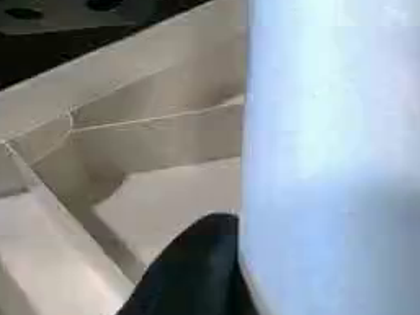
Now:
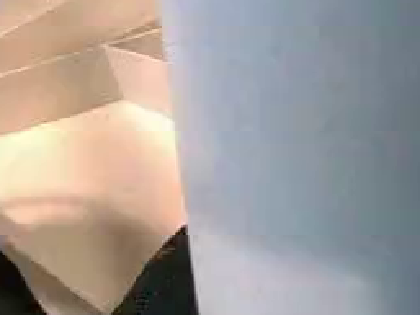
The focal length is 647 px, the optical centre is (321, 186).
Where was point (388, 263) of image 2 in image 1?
out of view
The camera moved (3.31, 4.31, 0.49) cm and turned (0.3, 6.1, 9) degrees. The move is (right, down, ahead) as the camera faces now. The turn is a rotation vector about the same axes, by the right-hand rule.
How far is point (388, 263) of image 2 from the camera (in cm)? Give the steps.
Same point in image 1: out of view, so can't triangulate
Estimated depth ≈ 5.3 cm
